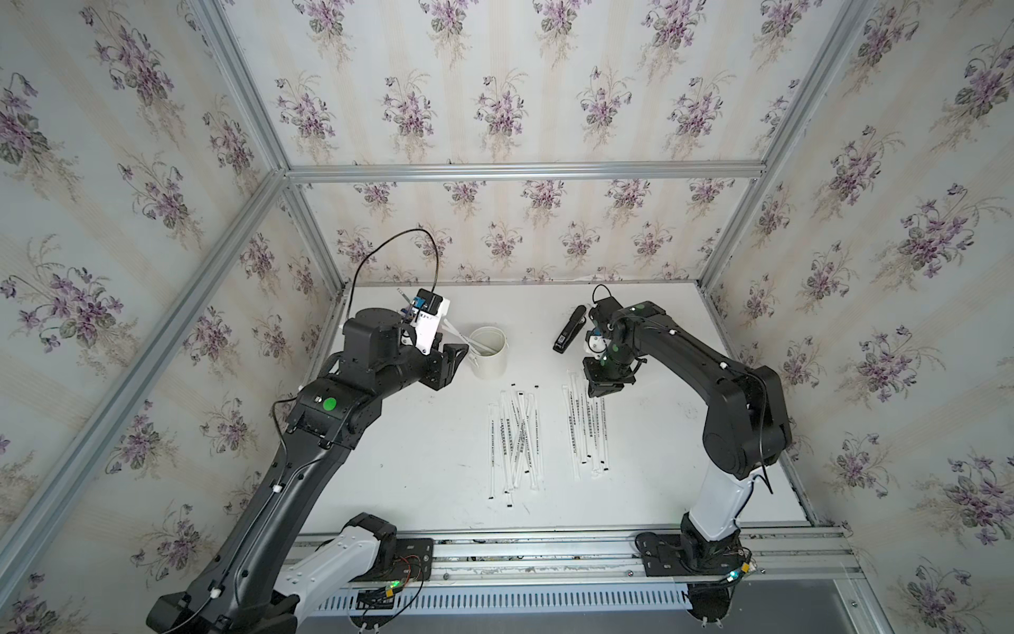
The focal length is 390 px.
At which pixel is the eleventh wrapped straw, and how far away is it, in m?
(536, 404), 0.957 m
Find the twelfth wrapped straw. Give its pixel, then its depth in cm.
(501, 392), 98.6 cm
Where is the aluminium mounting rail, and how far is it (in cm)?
(798, 559), 75.1 cm
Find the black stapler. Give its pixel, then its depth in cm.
(574, 326), 108.7 cm
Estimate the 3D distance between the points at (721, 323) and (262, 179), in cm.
131.5
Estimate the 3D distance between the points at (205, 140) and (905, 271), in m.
1.299
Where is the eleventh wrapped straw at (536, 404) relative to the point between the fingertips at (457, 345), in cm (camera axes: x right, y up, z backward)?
16.0, -16.5, -27.6
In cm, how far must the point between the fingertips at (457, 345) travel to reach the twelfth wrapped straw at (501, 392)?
34.4
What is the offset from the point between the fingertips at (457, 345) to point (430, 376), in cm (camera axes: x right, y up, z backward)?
-2.9, -4.2, 8.8
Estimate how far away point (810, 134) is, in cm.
86.2
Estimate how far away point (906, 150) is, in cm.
67.1
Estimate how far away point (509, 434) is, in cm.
91.0
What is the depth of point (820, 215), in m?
0.840
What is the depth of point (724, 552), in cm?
69.2
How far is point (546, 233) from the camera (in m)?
1.147
